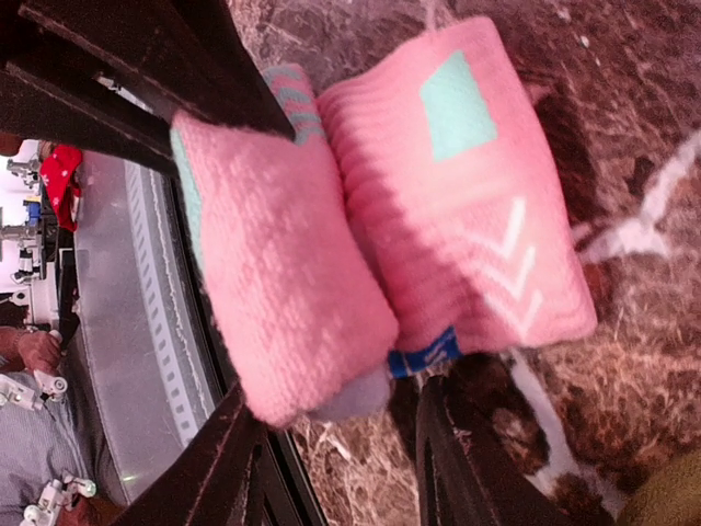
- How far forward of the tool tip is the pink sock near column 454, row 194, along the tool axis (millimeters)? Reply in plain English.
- Along where the gripper points, the separation between its tips and the pink sock near column 454, row 194 is 16 mm.
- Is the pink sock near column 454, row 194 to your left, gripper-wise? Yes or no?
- no
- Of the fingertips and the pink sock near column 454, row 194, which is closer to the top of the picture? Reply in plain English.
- The pink sock near column 454, row 194 is closer to the top edge than the fingertips.
